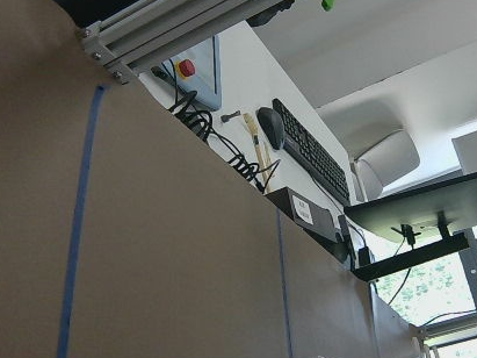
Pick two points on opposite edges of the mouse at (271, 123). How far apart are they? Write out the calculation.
Actual span ≈ 9.2 cm
Edge pixels: (263, 107), (283, 144)
Span in pixels = √((283 - 263)² + (144 - 107)²) = 42 px
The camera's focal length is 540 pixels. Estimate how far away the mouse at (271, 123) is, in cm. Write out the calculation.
Distance from the camera = focal length × actual span / span in pixels = 540 × 9.2 / 42 = 118.3 cm
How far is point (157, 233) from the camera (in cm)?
57.6
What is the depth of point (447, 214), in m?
1.298
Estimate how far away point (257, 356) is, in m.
0.649
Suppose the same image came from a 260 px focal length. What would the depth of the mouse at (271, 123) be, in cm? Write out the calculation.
Distance from the camera = focal length × actual span / span in pixels = 260 × 9.2 / 42 = 57.0 cm
